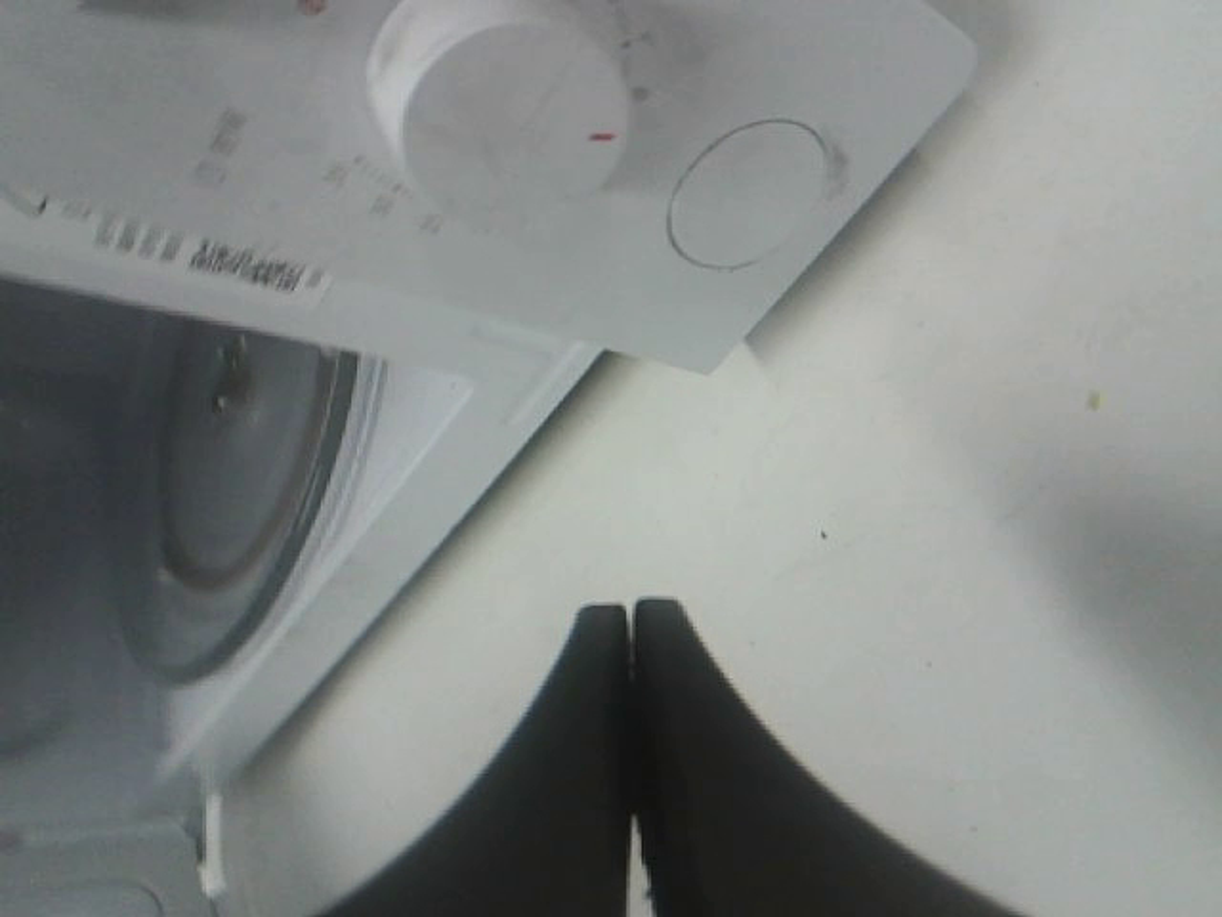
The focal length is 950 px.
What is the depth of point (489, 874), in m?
0.062
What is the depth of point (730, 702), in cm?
9.3
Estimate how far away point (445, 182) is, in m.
0.146
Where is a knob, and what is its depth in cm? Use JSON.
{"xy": [499, 98], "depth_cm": 13.9}
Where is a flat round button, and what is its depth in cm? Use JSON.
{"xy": [755, 191], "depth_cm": 18.8}
